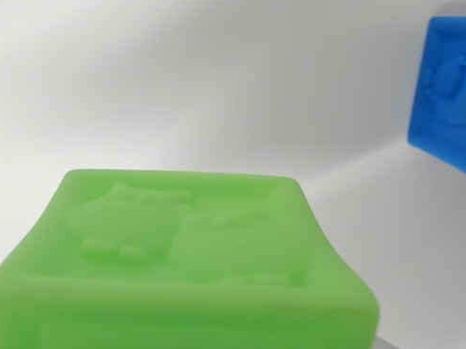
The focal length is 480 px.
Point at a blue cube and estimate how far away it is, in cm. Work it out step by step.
Position in the image: (449, 96)
Endpoints: (444, 16), (444, 161)
Apparent size = 161 - 16 = 145 px
Physical size ≈ 5.9 cm
Depth = focal length · physical size / apparent size = 480 · 5.9 / 145 = 19.5 cm
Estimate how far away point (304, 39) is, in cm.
19.9
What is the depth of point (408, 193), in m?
0.217
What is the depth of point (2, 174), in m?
0.216
